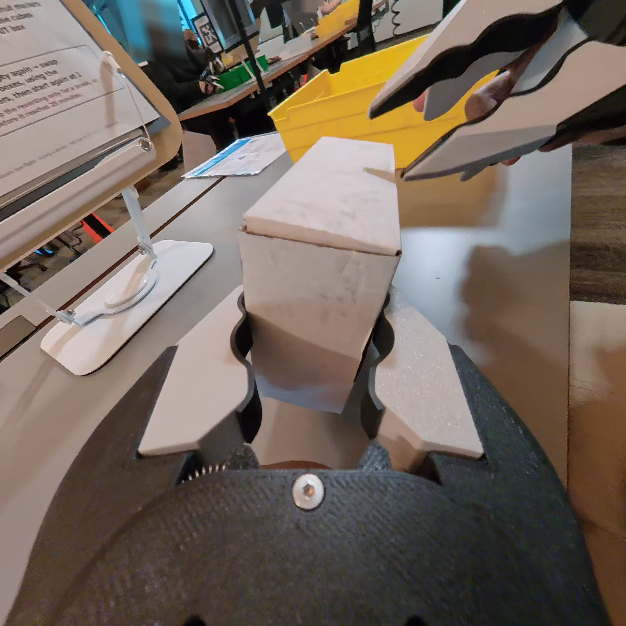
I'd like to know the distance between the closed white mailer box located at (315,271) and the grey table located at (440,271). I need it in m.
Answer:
0.180 metres.
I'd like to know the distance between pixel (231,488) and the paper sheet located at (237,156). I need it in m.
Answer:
0.777 metres.
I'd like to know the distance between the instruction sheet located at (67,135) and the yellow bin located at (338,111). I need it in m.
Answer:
0.289 metres.
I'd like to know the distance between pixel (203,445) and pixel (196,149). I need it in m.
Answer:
2.954 metres.
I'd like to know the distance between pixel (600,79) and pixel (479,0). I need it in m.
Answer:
0.064 metres.
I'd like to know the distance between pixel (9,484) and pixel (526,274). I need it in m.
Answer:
0.455 metres.
